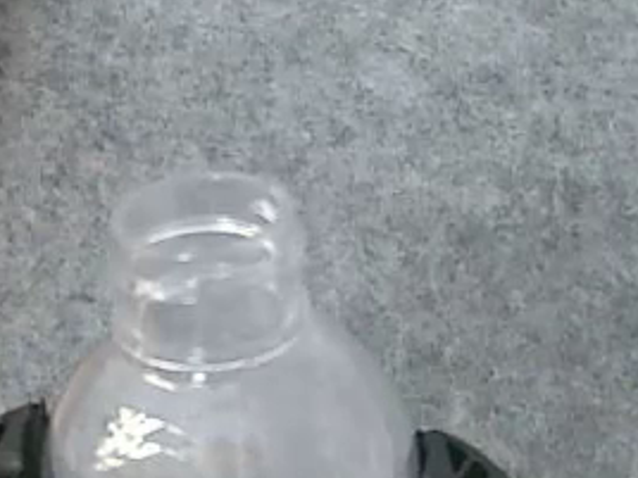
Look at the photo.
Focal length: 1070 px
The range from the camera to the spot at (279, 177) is 11.6 inches.
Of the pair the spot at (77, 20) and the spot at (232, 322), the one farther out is the spot at (77, 20).
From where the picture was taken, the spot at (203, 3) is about 12.3 inches away.
